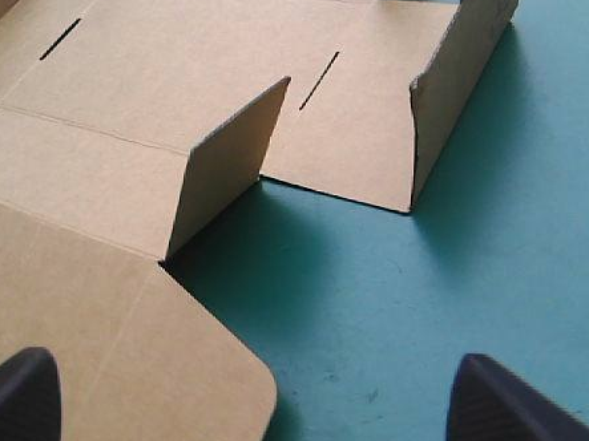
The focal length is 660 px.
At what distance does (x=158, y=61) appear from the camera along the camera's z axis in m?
0.529

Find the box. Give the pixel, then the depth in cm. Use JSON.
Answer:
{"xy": [24, 282], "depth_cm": 39.6}

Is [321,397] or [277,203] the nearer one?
[321,397]

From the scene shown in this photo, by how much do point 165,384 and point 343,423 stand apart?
0.094m

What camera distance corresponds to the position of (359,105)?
0.444 m

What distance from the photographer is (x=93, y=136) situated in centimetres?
49.2

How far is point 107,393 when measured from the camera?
34.9 centimetres

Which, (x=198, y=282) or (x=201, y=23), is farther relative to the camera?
(x=201, y=23)

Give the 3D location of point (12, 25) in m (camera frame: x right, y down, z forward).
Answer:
(-0.273, -0.189, 0.623)

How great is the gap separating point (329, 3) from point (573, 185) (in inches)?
9.78

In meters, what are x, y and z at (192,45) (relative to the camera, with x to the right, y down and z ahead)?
(-0.083, -0.143, 0.532)

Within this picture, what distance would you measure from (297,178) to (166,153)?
104 mm

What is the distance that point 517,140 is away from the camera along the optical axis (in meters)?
0.396

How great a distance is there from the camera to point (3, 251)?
16.10 inches

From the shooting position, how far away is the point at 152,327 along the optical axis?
0.353m

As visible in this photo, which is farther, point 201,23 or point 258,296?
point 201,23

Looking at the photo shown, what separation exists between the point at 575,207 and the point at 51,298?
0.298 m

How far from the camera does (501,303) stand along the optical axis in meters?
0.336
